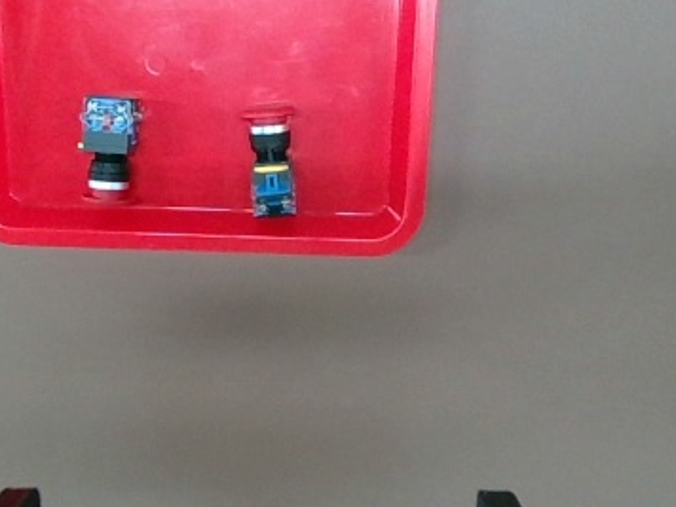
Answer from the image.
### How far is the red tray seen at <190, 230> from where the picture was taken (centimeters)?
~53.3 centimetres

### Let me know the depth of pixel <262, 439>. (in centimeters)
~60.7 centimetres

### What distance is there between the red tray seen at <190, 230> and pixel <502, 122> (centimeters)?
~24.2 centimetres

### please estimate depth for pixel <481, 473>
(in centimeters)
~62.4 centimetres

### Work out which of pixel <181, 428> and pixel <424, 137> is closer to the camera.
pixel <424, 137>

